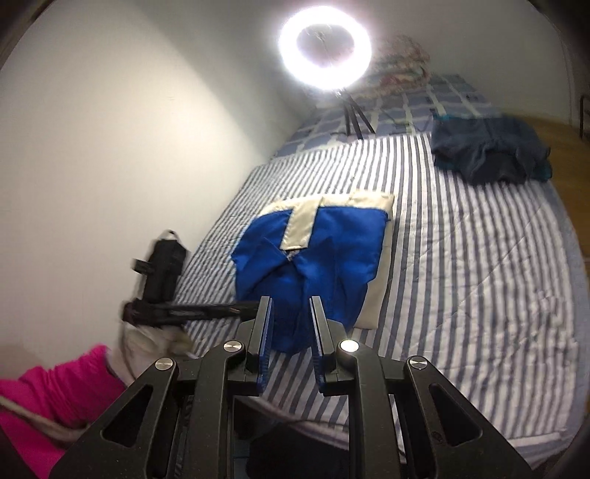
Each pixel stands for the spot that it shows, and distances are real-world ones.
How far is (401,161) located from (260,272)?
431 millimetres

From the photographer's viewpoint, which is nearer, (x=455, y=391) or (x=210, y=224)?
(x=455, y=391)

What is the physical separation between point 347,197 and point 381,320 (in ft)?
0.817

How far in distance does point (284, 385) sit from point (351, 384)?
10.59 inches

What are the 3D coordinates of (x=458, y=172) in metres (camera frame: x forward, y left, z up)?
(0.364, -0.362, 0.154)

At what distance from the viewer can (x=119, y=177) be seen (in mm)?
505

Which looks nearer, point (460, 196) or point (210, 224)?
point (460, 196)

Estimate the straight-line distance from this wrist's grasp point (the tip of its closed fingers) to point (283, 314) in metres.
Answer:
0.230

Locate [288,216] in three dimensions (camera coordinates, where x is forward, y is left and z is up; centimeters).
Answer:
(43.7, -0.1, 5.4)

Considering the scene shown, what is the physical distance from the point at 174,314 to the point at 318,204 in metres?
0.310

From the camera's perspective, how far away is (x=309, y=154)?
0.735 meters

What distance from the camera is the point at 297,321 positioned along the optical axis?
33.2 cm

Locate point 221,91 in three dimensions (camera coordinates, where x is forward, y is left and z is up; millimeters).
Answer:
(745, 270, 626)

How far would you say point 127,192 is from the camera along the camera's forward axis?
1.748ft

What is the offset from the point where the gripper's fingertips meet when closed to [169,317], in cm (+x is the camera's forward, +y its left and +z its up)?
(10.1, 13.9, -4.8)

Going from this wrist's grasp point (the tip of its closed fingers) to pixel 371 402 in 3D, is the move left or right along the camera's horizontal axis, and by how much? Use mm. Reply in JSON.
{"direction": "right", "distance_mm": 22}

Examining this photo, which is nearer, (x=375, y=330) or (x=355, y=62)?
(x=375, y=330)

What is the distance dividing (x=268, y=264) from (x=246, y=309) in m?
0.137

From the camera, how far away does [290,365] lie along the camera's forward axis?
30.1 cm

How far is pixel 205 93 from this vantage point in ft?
2.268

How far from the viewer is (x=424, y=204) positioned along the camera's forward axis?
37.4 cm

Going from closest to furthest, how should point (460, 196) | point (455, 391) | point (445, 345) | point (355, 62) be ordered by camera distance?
point (455, 391) < point (445, 345) < point (460, 196) < point (355, 62)

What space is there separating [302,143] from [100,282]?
90.8 cm

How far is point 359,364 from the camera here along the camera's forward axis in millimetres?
65

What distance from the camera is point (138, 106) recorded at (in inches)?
19.79

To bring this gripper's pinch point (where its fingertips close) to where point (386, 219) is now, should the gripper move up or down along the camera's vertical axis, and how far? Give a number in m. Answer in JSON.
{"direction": "up", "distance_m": 0.078}

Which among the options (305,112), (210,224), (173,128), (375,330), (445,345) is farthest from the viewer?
(305,112)
